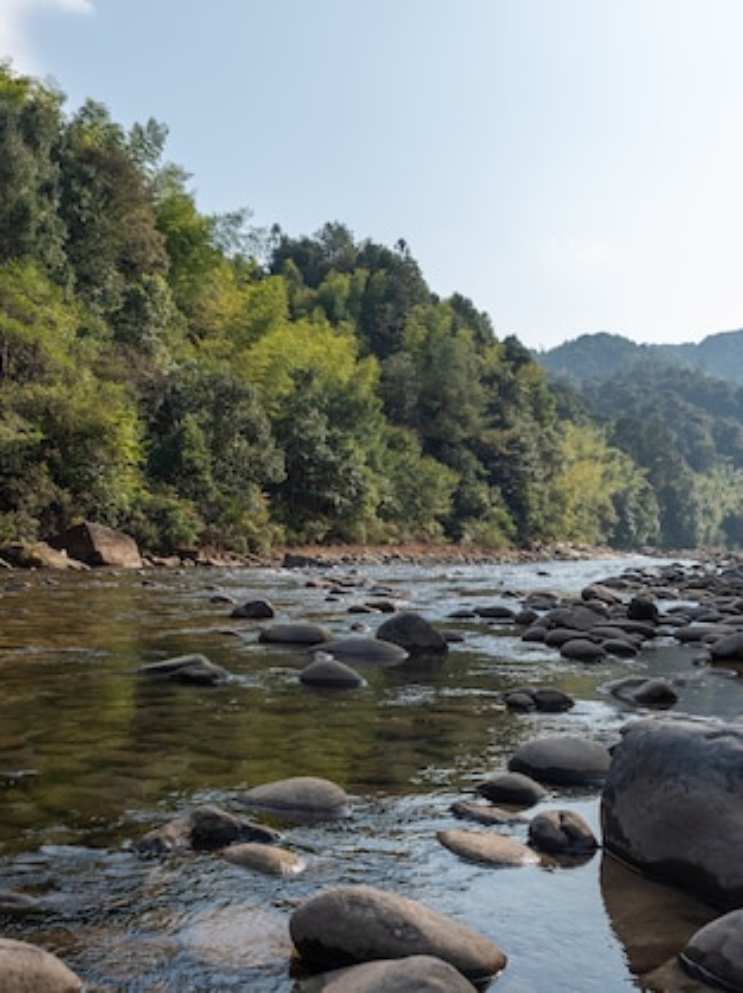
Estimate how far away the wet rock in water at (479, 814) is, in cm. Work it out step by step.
Edge pixels: (449, 806), (520, 820)
Actual size: about 29.3 cm
Size in pixels = sqrt((520 - 449)^2 + (820 - 806)^2) = 72 px
Focal length: about 890 px
Depth = focal length * actual size / size in pixels = 890 * 29.3 / 72 = 362.2 cm
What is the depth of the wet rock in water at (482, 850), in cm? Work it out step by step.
Edge pixels: (437, 841), (539, 856)
Actual size: about 37.1 cm
Size in pixels = sqrt((539 - 437)^2 + (856 - 841)^2) = 103 px
Depth = focal length * actual size / size in pixels = 890 * 37.1 / 103 = 320.6 cm
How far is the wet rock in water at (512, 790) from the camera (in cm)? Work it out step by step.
Edge pixels: (477, 784), (547, 795)
Actual size: about 30.7 cm
Size in pixels = sqrt((547 - 477)^2 + (795 - 784)^2) = 71 px
Depth = focal length * actual size / size in pixels = 890 * 30.7 / 71 = 384.8 cm
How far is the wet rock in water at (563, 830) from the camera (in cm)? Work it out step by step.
Edge pixels: (527, 835), (596, 837)
Actual size: about 26.0 cm
Size in pixels = sqrt((596 - 527)^2 + (837 - 835)^2) = 69 px
Depth = focal length * actual size / size in pixels = 890 * 26.0 / 69 = 335.4 cm
